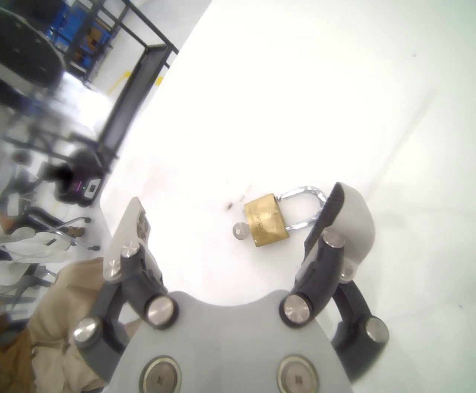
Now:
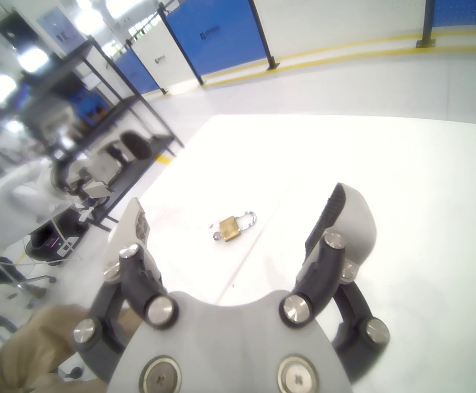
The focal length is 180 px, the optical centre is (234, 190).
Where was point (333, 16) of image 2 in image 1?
out of view
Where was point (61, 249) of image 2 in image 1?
[87, 192]
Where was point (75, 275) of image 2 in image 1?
[106, 216]
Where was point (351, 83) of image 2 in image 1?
out of view
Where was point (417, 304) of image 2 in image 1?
out of view
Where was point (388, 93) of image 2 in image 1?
out of view
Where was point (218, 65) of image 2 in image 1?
out of view
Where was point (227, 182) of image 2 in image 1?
[254, 113]
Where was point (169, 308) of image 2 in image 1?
on the gripper
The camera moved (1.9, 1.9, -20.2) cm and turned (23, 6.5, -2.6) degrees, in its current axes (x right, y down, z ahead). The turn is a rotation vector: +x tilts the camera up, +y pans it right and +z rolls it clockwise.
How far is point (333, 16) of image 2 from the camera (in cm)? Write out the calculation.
Match in image 1: out of view, so can't triangulate
Depth ≈ 146.1 cm
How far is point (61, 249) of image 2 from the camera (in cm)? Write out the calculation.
Match in image 1: (87, 192)
Lens distortion: too large to triangulate
Depth ≈ 157.4 cm
